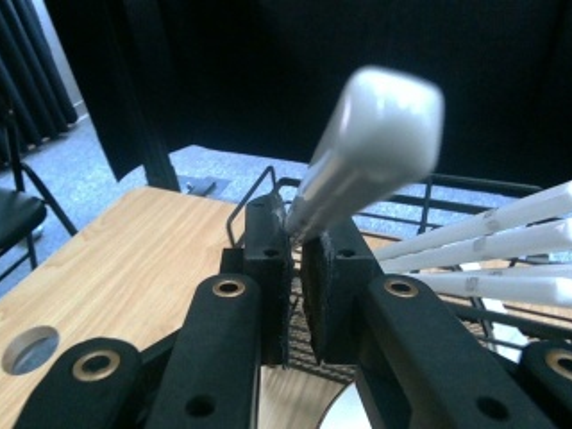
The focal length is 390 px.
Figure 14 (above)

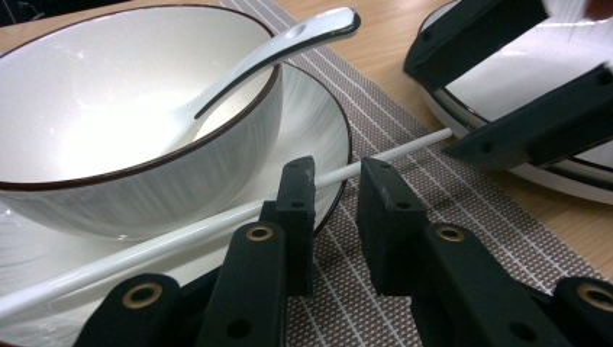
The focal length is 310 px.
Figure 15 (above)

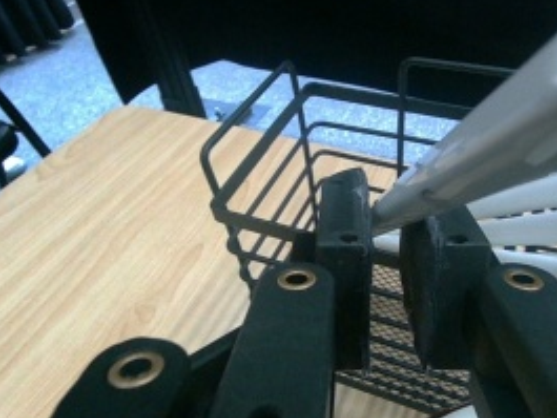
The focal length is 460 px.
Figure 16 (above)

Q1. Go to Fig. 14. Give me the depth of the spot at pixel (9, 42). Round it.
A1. The scene depth at the spot at pixel (9, 42) is 6 ft.

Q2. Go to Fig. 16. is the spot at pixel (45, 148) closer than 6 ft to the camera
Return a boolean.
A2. true

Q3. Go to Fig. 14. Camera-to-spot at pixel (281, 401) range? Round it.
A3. The spot at pixel (281, 401) has a depth from the camera of 1 ft.

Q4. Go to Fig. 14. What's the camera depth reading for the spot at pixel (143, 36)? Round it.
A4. The distance between the lens and the spot at pixel (143, 36) is 4 ft.

